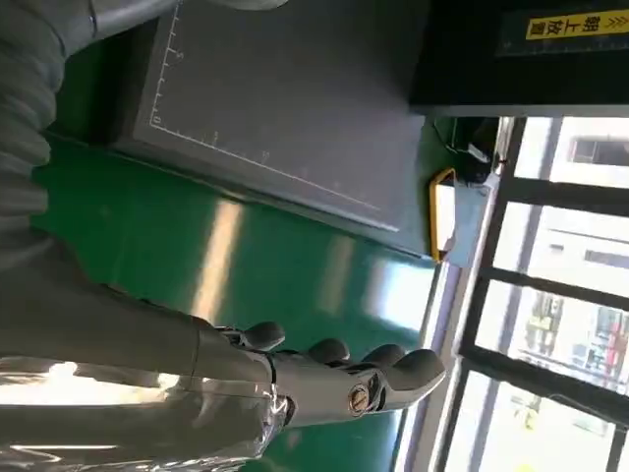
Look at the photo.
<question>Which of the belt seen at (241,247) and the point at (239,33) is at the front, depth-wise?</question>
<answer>the point at (239,33)</answer>
